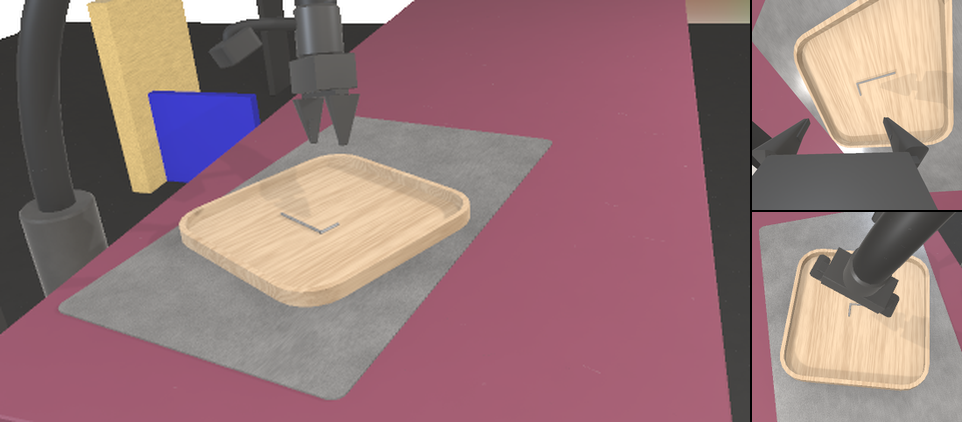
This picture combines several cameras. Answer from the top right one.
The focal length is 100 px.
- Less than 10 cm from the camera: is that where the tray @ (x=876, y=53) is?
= no
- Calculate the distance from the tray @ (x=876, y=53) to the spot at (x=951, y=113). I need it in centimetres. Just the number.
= 16.1
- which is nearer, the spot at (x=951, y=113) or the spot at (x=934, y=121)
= spot at (x=951, y=113)
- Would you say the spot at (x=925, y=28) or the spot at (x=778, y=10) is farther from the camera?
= spot at (x=778, y=10)
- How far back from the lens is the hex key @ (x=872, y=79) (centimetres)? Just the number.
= 19.0
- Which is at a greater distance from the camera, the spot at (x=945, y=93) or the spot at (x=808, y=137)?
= spot at (x=808, y=137)
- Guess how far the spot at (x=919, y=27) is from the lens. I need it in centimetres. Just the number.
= 14.6
